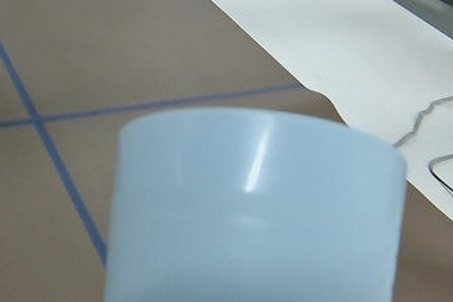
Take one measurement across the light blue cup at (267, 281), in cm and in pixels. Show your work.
True span ≈ 6.2 cm
Edge pixels: (108, 269), (391, 292)
Span in the image = √((391 - 108)² + (292 - 269)²) = 284 px
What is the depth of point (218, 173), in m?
0.118
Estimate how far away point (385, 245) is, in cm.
12.6
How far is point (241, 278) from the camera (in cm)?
11.3
